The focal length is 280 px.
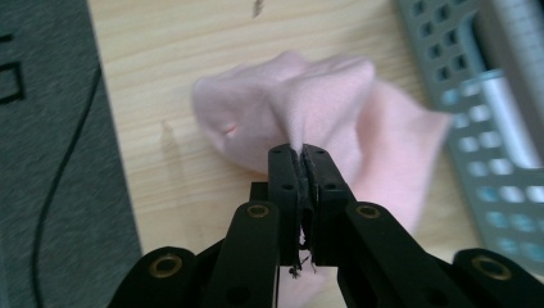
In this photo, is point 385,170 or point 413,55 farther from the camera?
point 413,55

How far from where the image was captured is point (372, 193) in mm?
136

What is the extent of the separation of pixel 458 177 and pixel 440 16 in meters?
0.100

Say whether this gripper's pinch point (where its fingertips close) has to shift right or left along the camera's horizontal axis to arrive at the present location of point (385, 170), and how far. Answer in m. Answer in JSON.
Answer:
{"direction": "right", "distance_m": 0.048}

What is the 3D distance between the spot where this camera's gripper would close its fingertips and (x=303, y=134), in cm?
2.0

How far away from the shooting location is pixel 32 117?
81.4 centimetres

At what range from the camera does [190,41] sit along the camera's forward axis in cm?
18.9

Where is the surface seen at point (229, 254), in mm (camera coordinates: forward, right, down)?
(58, -9, 21)

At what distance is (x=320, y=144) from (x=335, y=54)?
3.54 inches

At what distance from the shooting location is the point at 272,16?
19.4 cm

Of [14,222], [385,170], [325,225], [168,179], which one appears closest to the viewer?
[325,225]

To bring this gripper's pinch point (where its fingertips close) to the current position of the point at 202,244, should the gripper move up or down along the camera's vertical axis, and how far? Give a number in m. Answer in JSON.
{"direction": "down", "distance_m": 0.048}

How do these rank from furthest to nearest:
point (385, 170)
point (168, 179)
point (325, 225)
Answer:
point (168, 179) → point (385, 170) → point (325, 225)

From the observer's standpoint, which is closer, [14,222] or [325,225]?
[325,225]

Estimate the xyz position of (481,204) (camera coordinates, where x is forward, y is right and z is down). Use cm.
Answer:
(16.7, 12.7, 3.0)

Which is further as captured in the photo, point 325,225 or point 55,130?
point 55,130

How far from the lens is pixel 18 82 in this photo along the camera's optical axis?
32.57 inches

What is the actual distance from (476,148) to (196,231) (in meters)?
0.172

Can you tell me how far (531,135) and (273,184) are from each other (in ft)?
0.355

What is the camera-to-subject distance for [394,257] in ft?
0.186

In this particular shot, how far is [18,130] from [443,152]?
1060 millimetres

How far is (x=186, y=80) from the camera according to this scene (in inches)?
7.28

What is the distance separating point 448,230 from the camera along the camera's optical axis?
0.180 meters

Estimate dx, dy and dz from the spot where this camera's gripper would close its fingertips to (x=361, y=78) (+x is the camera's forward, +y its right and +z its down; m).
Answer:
(0.018, 0.033, -0.043)

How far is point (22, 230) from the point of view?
0.772 metres

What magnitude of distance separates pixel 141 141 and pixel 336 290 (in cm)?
15.4

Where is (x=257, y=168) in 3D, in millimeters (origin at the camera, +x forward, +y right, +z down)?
(166, -9, 9)
